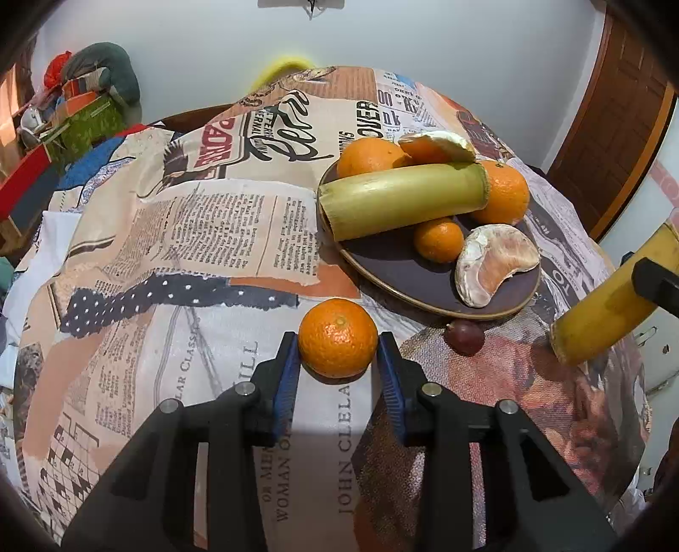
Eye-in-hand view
Comparing the dark red grape @ (465, 338) with the small mandarin @ (439, 240), the nearer to the camera is the dark red grape.
Of the dark plate @ (382, 263) and the spot at (208, 114), the shallower in depth is the dark plate @ (382, 263).
The spot at (217, 334) appears at a camera distance of 11.7 centimetres.
